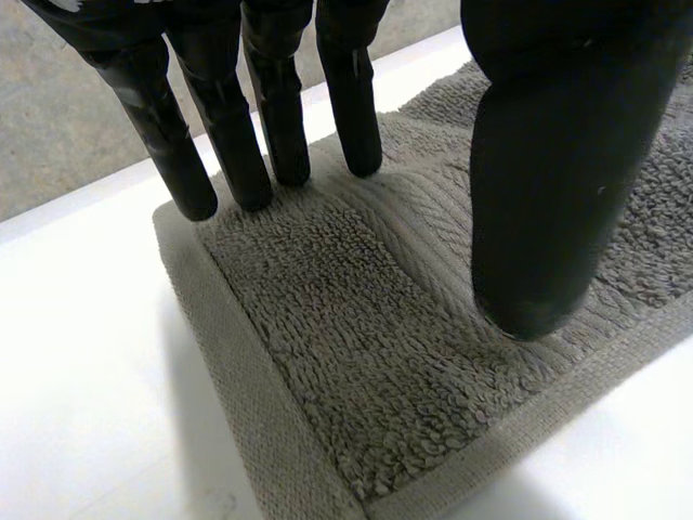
> Depth reading at the surface at (70, 454)? Reply in plain English.
The camera is separated from the surface at (70, 454) by 12.7 cm.
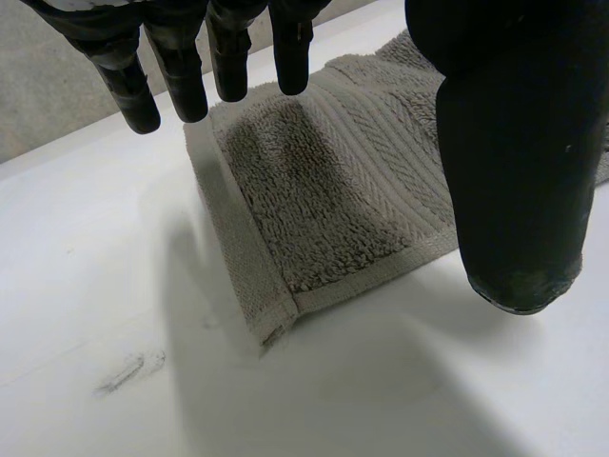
> Depth reading at the surface at (20, 149)? Reply in plain English.
The camera is separated from the surface at (20, 149) by 57.2 cm.
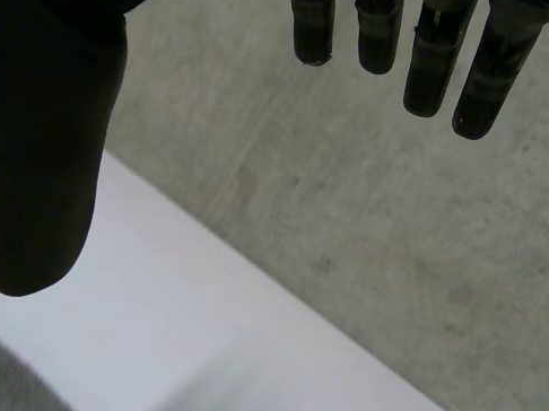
> Depth reading at the surface at (185, 305)? Reply in plain English.
The camera is separated from the surface at (185, 305) by 51.1 cm.
